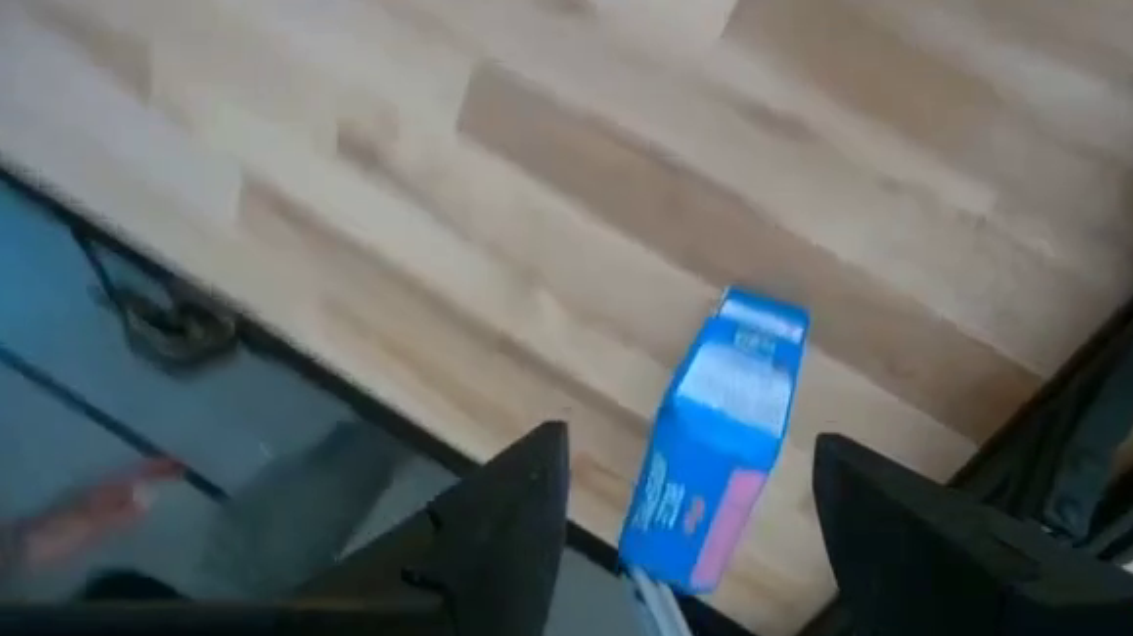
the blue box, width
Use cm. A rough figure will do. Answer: 4 cm
